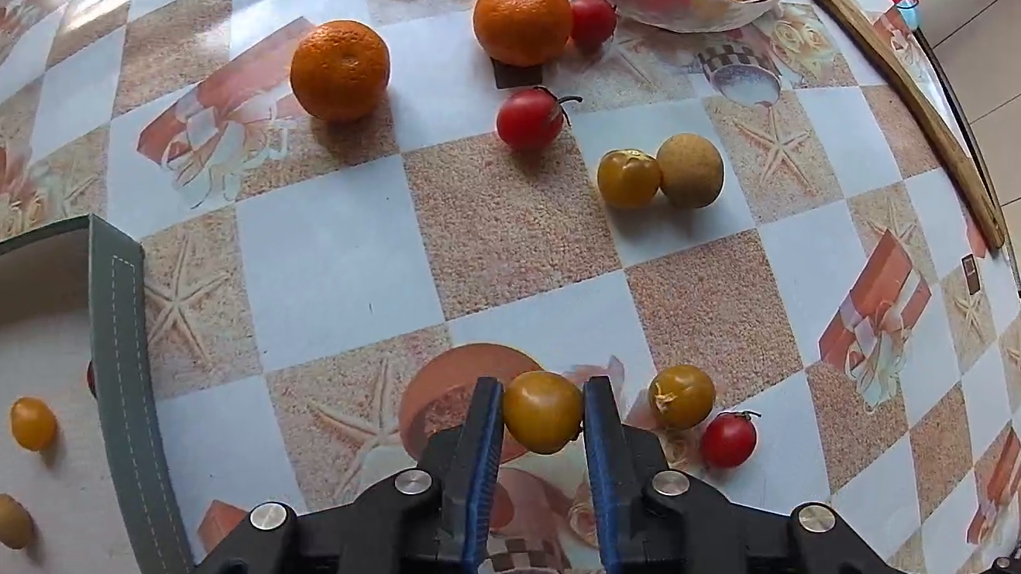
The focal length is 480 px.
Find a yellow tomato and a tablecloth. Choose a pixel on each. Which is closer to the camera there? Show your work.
Yellow tomato: at (541, 411), depth: about 11.0 cm
Tablecloth: at (462, 235), depth: about 16.1 cm
Comparison: 11.0 < 16.1
Answer: yellow tomato
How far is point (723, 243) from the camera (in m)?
0.181
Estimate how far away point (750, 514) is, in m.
0.072
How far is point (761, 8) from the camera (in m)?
0.170
